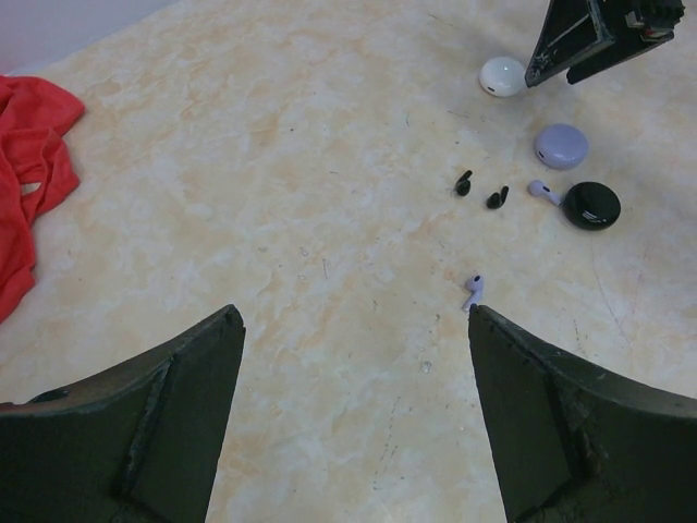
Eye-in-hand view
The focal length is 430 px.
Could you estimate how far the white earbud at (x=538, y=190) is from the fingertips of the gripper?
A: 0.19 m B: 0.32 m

B

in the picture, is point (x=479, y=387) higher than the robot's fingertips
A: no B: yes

A

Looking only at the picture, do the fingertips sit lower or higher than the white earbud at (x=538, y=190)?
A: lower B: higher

A

